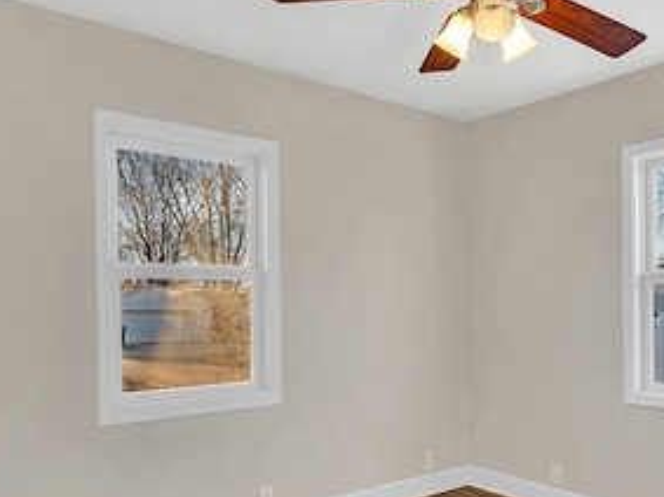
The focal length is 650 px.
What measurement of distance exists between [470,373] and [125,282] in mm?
2351

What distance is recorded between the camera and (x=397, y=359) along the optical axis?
4233mm

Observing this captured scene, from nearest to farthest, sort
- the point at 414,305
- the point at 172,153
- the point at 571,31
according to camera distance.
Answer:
1. the point at 571,31
2. the point at 172,153
3. the point at 414,305

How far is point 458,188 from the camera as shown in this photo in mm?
4609

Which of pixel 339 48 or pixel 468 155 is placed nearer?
pixel 339 48

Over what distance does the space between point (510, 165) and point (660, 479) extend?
2.20 metres

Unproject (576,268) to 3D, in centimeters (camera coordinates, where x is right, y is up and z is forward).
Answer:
(150, -12, 378)

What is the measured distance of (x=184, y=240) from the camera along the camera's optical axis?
11.9 ft

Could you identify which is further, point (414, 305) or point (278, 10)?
point (414, 305)

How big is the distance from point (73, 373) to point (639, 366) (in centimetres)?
287

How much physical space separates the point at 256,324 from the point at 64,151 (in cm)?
126

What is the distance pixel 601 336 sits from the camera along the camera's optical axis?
3.59 metres

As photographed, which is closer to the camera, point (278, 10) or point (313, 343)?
point (278, 10)

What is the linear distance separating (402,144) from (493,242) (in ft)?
2.97

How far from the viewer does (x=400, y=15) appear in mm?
3002

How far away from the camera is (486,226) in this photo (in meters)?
4.46

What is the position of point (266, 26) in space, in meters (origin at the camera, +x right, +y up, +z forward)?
(-0.27, 1.03, 3.28)

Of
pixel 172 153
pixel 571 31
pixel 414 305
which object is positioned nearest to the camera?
pixel 571 31

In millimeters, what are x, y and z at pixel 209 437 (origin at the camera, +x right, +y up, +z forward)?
(-606, -999, 3534)

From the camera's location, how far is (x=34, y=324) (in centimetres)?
314

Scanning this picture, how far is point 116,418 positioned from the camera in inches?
129

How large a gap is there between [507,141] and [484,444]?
2.09m

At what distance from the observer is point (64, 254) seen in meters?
3.23
